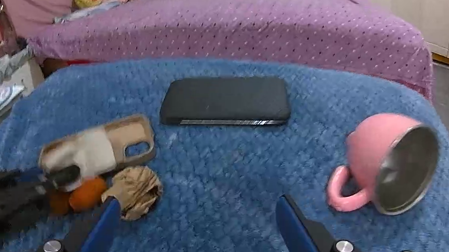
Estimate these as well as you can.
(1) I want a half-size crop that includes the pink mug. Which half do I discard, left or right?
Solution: Left
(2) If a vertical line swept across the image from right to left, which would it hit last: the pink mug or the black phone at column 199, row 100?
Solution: The black phone
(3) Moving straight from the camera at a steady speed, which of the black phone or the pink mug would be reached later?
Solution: The black phone
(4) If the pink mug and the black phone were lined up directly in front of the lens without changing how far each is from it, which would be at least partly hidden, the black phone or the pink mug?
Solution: The black phone
